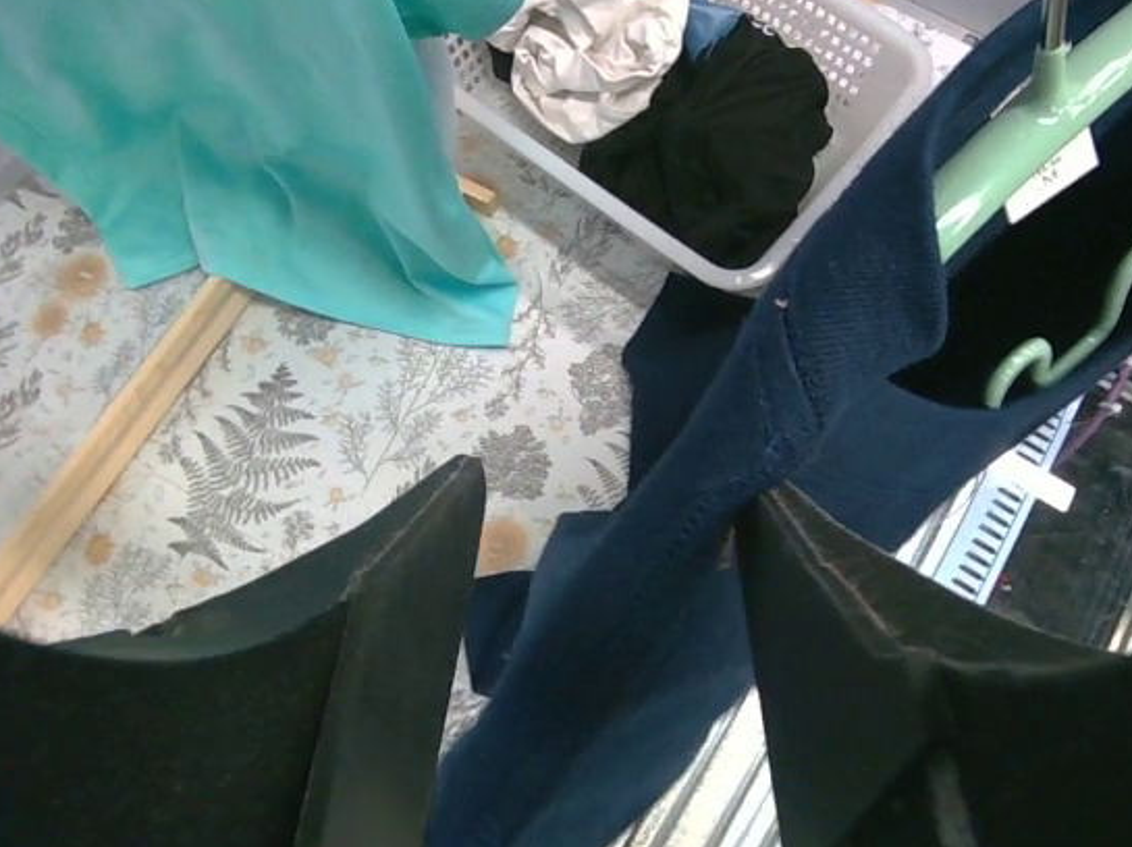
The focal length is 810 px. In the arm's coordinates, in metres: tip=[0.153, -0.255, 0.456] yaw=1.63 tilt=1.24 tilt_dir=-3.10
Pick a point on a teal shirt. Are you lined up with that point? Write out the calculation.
Teal shirt: pixel (181, 32)
Going straight down, the gripper lands at: (591, 619)
Gap right in the picture: about -0.219 m
Gap up in the picture: about 0.278 m
Picture right, in the arm's axes = (cos(yaw), sin(yaw)) = (cos(1.63), sin(1.63)) = (-0.059, 0.998)
Picture up, in the arm's axes = (-sin(yaw), cos(yaw)) = (-0.998, -0.059)
Move = gap right * picture right + gap up * picture up = -0.219 * (-0.059, 0.998) + 0.278 * (-0.998, -0.059) = (-0.265, -0.235) m
Goal = tip + move = (0.153, -0.255) + (-0.265, -0.235) = (-0.112, -0.490) m
Length of the move = sqrt((-0.265)^2 + (-0.235)^2) = 0.354 m
Lined up (within 0.02 m)? 0.354 >= 0.02, so no
